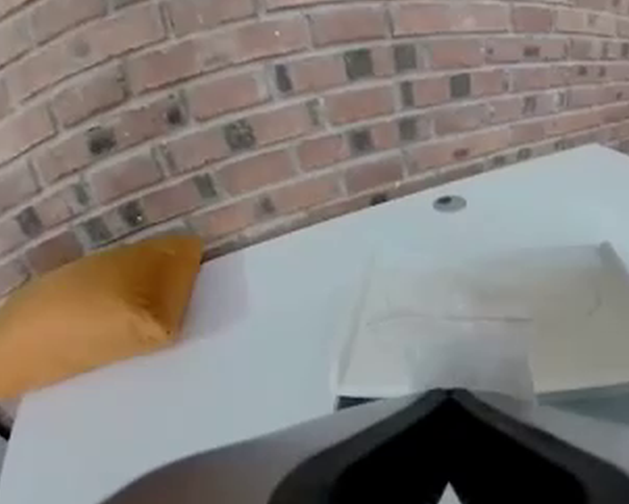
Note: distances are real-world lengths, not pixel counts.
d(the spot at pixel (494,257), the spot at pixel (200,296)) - 39.3cm
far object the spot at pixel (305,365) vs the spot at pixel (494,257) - The spot at pixel (305,365)
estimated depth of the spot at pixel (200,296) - 46.8cm
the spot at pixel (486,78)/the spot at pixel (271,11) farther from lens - The spot at pixel (486,78)
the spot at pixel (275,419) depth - 28.4cm
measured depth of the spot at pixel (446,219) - 44.6cm
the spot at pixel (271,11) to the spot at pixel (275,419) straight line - 47.0cm
